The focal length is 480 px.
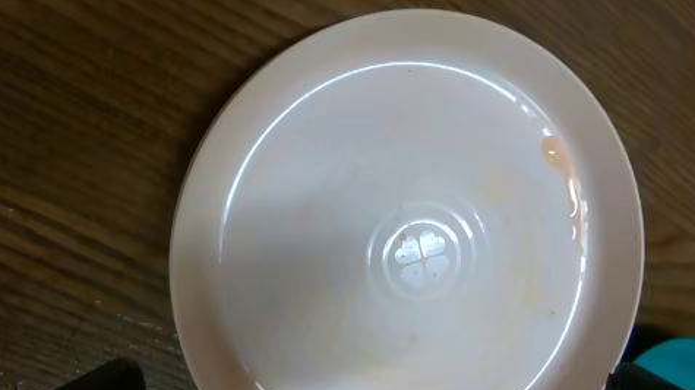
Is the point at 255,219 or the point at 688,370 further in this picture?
the point at 688,370

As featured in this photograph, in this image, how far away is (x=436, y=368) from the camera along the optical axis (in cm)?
19.8

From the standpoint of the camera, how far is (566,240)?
20.8 centimetres

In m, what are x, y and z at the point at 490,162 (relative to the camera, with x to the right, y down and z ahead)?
(0.061, -0.013, 0.199)

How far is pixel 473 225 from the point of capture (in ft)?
0.657

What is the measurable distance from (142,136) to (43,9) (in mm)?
51

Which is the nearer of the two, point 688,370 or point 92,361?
point 92,361

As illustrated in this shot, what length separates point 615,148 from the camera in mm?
191

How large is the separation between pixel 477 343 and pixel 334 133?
0.359ft

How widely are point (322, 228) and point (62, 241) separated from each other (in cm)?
9.2

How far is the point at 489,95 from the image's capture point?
19.5cm

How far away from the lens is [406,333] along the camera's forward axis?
19.5cm

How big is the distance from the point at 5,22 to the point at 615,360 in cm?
26.3

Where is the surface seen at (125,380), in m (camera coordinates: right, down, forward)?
(-0.041, 0.035, 0.089)

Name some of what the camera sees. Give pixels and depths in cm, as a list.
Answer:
- plate [408, 257]: 19.4 cm

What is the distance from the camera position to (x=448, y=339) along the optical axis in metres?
0.199

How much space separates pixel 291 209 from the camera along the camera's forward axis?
18.2 cm
